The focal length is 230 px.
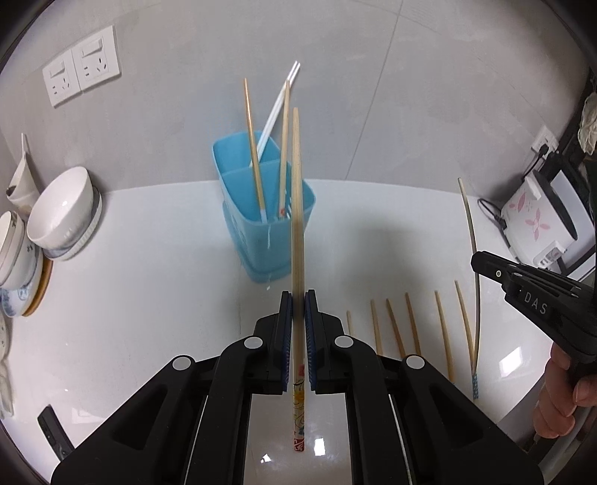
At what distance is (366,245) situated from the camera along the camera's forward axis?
0.37 metres

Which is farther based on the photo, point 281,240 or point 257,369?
point 281,240

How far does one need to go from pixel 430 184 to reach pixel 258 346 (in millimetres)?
539

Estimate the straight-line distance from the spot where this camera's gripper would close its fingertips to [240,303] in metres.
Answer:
0.18

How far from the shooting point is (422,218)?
1.380 ft

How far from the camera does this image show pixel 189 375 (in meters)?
0.06

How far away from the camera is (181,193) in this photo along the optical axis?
38.1 cm

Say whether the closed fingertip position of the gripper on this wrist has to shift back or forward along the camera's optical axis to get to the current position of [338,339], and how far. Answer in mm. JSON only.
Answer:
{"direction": "back", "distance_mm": 50}

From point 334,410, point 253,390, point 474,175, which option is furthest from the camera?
point 474,175

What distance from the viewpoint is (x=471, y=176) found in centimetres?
43.4

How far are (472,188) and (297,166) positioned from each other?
1.930 feet

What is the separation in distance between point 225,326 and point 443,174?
532 mm

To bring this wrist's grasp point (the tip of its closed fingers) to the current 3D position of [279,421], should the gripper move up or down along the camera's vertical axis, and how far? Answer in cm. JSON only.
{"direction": "down", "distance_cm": 17.7}

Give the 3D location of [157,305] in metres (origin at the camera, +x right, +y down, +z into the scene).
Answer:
(-0.195, 0.085, 0.273)

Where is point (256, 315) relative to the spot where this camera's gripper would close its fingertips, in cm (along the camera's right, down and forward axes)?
(-5.2, 5.7, 15.7)

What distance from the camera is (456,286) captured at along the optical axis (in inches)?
13.53

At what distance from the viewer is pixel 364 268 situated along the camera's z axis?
343mm

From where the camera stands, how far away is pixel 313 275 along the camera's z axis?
328 millimetres

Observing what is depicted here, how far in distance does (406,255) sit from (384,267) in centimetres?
5.7

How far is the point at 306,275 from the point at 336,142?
0.23 metres

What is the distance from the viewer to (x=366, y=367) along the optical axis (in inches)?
2.57

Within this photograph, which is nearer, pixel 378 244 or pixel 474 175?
pixel 378 244

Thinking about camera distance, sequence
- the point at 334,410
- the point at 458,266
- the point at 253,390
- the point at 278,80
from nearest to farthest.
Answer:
the point at 253,390 < the point at 334,410 < the point at 278,80 < the point at 458,266

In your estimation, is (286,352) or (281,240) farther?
(281,240)

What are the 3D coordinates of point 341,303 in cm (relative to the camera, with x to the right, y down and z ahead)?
(6.3, 8.1, 31.0)

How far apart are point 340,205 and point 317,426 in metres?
0.35

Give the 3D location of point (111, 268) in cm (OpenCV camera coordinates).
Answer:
(-30.5, 3.8, 28.6)
